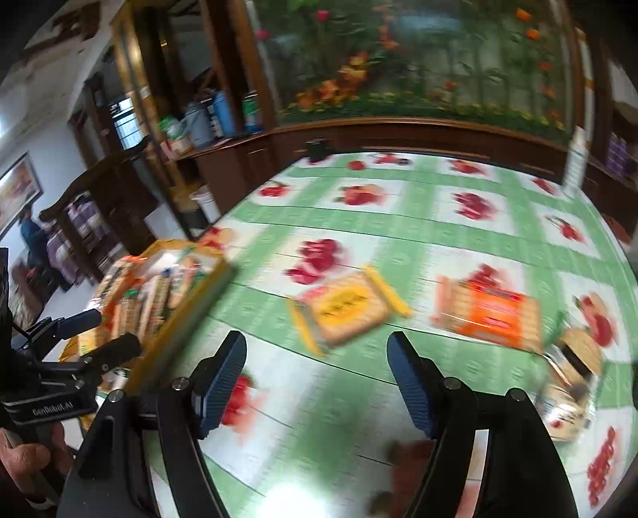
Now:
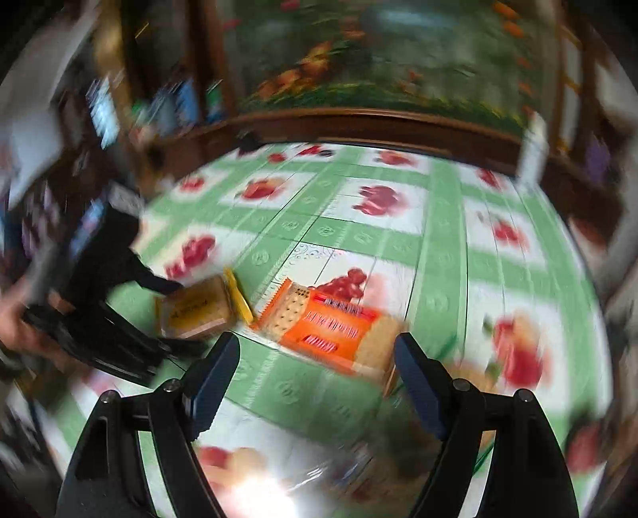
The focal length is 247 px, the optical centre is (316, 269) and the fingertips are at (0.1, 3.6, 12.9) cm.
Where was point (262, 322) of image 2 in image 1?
[442, 312]
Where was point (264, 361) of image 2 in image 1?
[444, 348]
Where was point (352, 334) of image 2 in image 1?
[513, 314]
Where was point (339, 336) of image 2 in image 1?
[506, 316]
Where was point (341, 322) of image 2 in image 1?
[503, 306]
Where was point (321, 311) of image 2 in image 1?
[486, 298]
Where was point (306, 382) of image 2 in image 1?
[483, 358]
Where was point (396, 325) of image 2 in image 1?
[535, 305]
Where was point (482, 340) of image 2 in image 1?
[576, 314]
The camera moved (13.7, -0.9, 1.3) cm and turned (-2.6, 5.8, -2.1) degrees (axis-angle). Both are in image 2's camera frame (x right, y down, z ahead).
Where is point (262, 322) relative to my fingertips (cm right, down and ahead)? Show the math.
Match in image 1: (442, 312)
Lens distortion: too large to triangulate
Depth ≈ 20.0 cm
Right of the camera ≈ -4.5 cm
Down from the camera ≈ 4.4 cm
From the fingertips = (right, down, depth) − fingertips = (-4.5, 4.4, 20.0) − (0.1, 3.6, 12.9) = (-4.6, 0.8, 7.1) cm
Between the fingers? no
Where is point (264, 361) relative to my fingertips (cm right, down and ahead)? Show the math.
Match in image 1: (444, 348)
Lens distortion: too large to triangulate
Depth ≈ 19.4 cm
Right of the camera ≈ -4.3 cm
Down from the camera ≈ 7.7 cm
From the fingertips = (right, down, depth) − fingertips = (-4.3, 7.7, 19.4) − (0.1, 3.6, 12.9) = (-4.4, 4.1, 6.5) cm
Between the fingers? no
